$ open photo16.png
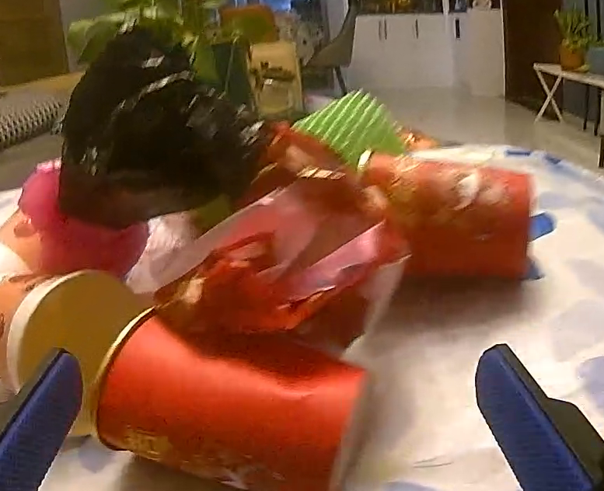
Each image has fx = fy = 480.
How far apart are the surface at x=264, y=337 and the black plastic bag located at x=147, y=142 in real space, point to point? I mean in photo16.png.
Taking depth into account, the surface at x=264, y=337 and the black plastic bag located at x=147, y=142 are 8.7 cm apart.
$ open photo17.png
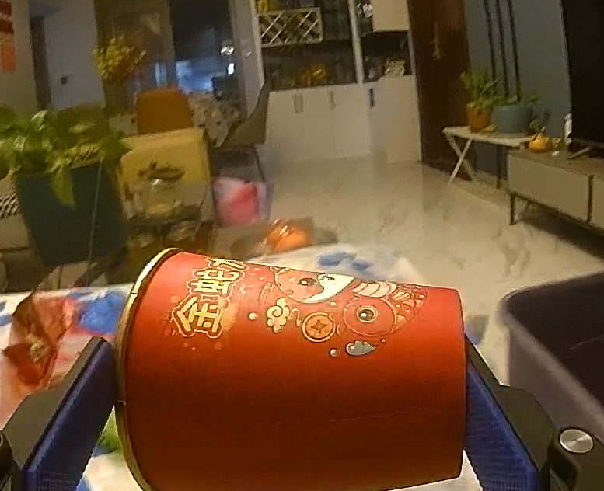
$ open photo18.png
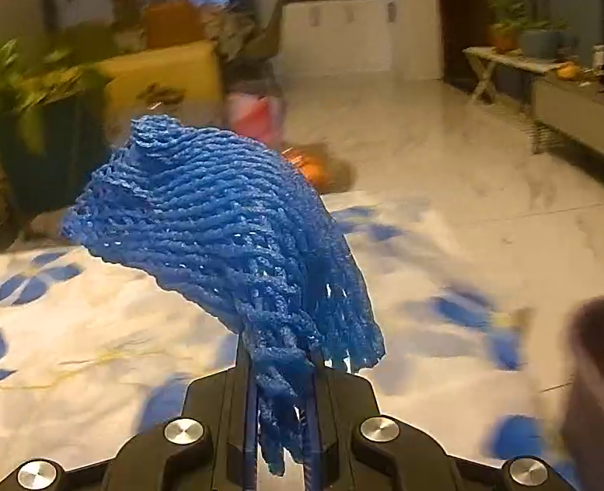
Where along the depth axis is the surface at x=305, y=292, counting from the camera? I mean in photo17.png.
The camera sees the surface at x=305, y=292 at a depth of 11.3 cm.
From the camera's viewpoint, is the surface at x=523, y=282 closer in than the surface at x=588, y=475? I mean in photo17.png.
nope
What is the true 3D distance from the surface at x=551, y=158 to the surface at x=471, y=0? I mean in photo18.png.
The segment joining the surface at x=551, y=158 and the surface at x=471, y=0 has a length of 194.5 cm.
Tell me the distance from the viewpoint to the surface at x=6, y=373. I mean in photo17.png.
Relative to the camera, the surface at x=6, y=373 sits at a depth of 28.2 cm.
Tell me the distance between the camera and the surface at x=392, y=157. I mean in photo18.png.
Relative to the camera, the surface at x=392, y=157 sits at a depth of 229.9 cm.
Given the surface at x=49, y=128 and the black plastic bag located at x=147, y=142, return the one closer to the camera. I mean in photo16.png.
Checking the surface at x=49, y=128 against the black plastic bag located at x=147, y=142, the one with less depth is the black plastic bag located at x=147, y=142.
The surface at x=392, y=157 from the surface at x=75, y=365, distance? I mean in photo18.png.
The distance of the surface at x=392, y=157 from the surface at x=75, y=365 is about 215.3 cm.
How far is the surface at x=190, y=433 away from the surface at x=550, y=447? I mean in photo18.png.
Going straight from the surface at x=190, y=433 to the surface at x=550, y=447 covers 20.2 cm.
